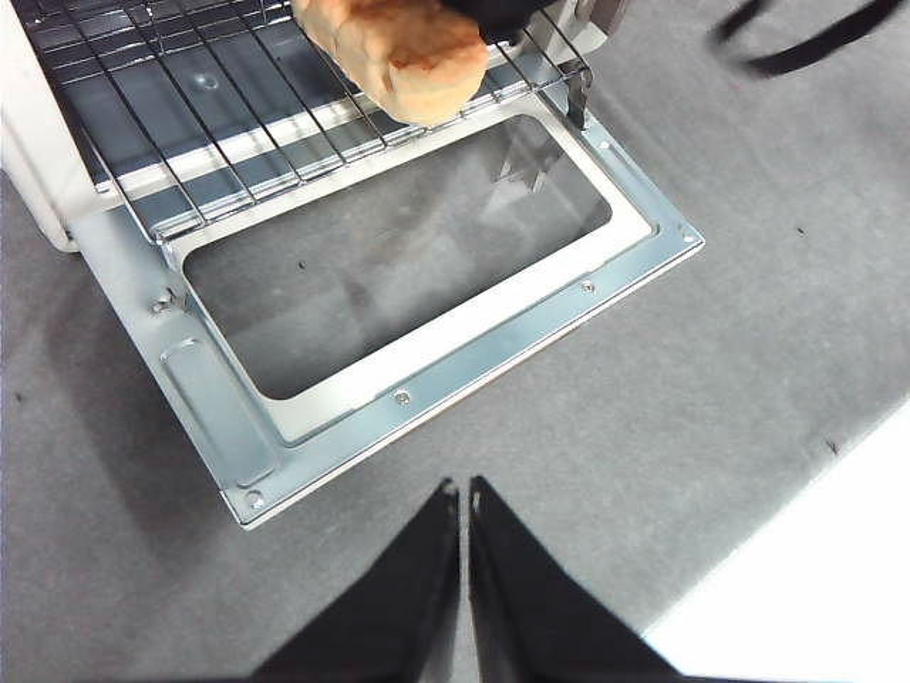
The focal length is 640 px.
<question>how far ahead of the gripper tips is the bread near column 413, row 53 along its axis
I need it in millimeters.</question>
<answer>about 200 mm</answer>
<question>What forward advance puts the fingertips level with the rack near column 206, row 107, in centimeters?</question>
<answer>about 26.6 cm</answer>
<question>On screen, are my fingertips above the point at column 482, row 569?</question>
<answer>yes</answer>
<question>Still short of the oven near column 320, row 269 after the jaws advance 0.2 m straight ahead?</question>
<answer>yes</answer>
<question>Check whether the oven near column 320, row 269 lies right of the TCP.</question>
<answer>no</answer>
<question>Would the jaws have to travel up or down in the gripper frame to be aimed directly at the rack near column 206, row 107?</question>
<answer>up</answer>
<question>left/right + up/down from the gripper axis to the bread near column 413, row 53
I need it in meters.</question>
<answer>0.023 m left, then 0.091 m up</answer>
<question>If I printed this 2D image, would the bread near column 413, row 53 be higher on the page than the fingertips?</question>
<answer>yes</answer>
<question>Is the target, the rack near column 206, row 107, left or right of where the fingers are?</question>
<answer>left</answer>
